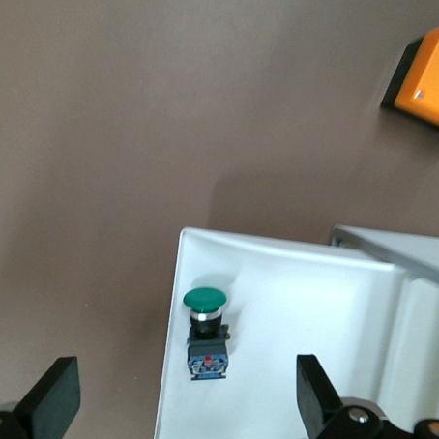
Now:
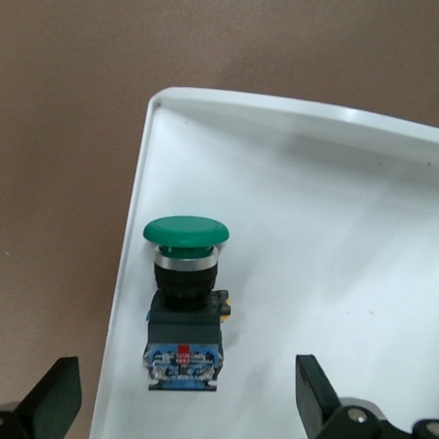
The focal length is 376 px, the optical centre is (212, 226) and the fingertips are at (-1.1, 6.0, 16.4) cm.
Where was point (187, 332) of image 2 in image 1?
[209, 349]
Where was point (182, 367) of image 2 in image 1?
[207, 367]
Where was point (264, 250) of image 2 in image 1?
[247, 302]
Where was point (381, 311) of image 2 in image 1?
[312, 329]
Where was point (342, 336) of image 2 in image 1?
[294, 343]
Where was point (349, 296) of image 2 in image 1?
[295, 322]
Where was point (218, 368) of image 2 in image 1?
[226, 366]
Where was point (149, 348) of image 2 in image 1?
[190, 359]
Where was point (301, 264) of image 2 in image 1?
[267, 307]
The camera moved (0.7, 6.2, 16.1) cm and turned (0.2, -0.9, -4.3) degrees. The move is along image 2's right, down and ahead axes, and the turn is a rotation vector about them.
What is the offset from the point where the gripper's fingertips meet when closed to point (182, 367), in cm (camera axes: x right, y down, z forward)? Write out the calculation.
Same point in image 1: (207, 367)
Lens distortion: small, but the parallax is too slight for a reliable depth
Depth by eye ≈ 16.4 cm
Right of the camera = (x - centre x) × depth / focal length = (182 - 212) × 16.4 / 376 = -1.3 cm
Down from the camera = (y - centre y) × depth / focal length = (367 - 226) × 16.4 / 376 = 6.1 cm
From the fingertips = (right, down, depth) - fingertips = (-1.3, 6.1, 16.4) - (-1.1, 6.0, 16.4) = (-0.2, 0.1, 0.0) cm
If I closed now, would that point be between the fingertips? yes
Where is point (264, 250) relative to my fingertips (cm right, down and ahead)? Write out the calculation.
Same point in image 1: (247, 302)
Lens distortion: small
Corrected for the turn = (247, 302) rotated by (-0.2, 0.9, 4.3) degrees = (247, 306)
Shift in y = 306 - 250 = 56 px
Pixels from centre = 306 - 226 = 80 px
Depth = (focal length × move down - pixels from centre × move ahead) / shift = (376 × 6.2 - 80 × 16.1) / 56 = (2331.2 - 1288) / 56 = 1043.2 / 56 = 18.6 cm
Right of the camera = (x - centre x) × depth / focal length = (264 - 212) × 18.6 / 376 = 2.6 cm
Down from the camera = (y - centre y) × depth / focal length = (250 - 226) × 18.6 / 376 = 1.2 cm
From the fingertips = (right, down, depth) - fingertips = (2.6, 1.2, 18.6) - (-1.1, 6.0, 16.4) = (3.7, -4.8, 2.2) cm
If I closed now, would that point be between the fingertips? no
